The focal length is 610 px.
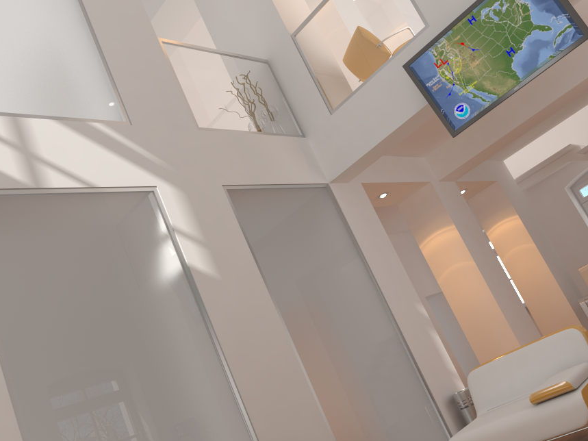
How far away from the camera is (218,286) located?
4.84m

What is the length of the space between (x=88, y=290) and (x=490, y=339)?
5.56 meters

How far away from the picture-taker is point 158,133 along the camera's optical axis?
5304 mm

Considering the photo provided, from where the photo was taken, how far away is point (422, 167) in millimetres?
8370

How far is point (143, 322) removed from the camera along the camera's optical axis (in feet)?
13.9

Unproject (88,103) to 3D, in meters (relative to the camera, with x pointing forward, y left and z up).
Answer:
(4.98, 1.67, 0.95)

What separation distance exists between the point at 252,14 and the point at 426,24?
2388 mm

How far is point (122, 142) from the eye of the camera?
498 centimetres

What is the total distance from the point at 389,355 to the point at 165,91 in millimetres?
3270

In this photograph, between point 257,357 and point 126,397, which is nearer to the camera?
point 126,397

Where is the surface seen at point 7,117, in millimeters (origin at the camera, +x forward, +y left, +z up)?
(4382, 2044, 733)

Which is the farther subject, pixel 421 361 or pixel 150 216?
pixel 421 361

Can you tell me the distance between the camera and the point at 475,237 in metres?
8.33

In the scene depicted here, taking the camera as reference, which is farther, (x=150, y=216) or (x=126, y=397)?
(x=150, y=216)

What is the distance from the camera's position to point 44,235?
13.5 ft

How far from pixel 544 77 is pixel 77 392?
6.40 metres

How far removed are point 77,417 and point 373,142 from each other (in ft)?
12.8

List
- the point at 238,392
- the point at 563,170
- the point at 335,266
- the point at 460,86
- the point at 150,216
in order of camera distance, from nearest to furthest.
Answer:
the point at 238,392, the point at 150,216, the point at 460,86, the point at 335,266, the point at 563,170

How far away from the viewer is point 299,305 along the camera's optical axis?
5.37 meters

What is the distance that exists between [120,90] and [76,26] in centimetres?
71

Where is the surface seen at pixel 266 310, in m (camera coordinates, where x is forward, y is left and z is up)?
(5.05, 0.23, -0.75)

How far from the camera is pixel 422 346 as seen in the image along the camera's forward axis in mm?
6217

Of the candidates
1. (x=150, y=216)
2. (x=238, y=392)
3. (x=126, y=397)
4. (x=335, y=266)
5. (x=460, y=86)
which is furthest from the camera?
(x=335, y=266)
